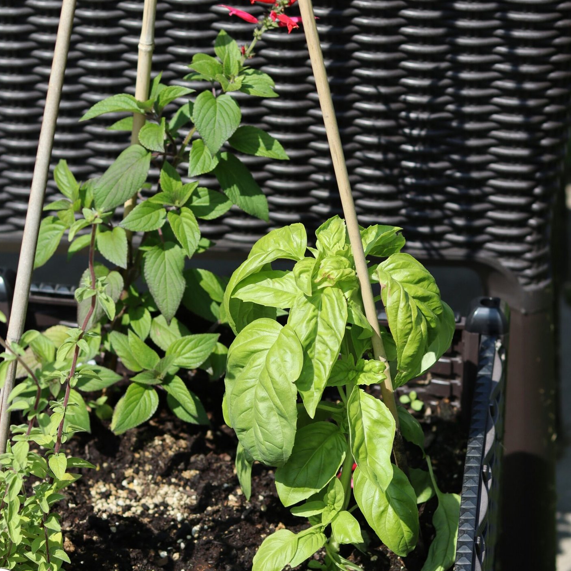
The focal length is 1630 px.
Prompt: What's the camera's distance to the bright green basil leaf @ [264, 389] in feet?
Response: approx. 4.0 ft

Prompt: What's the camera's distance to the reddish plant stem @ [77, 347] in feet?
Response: approx. 4.2 ft

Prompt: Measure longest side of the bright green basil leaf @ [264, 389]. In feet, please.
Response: approx. 0.4 ft

